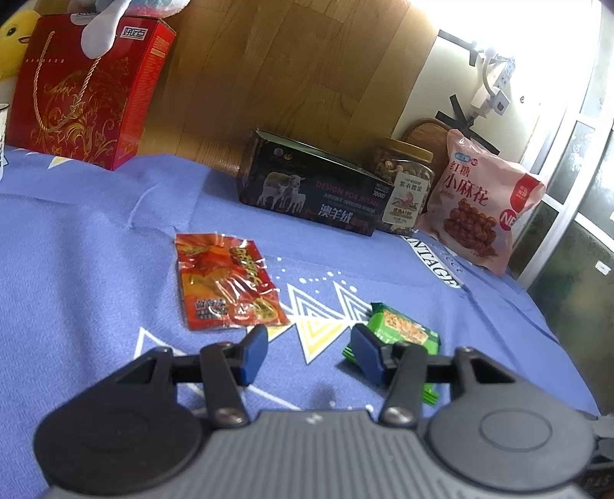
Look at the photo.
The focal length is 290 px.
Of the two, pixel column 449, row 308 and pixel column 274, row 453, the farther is pixel column 449, row 308.
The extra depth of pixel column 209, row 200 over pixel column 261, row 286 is 102 millimeters.
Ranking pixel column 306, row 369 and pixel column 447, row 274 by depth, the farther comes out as pixel column 447, row 274.
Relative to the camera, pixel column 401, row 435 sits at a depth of 53 millimeters.
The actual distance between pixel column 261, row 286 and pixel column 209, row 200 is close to 157 millimeters.
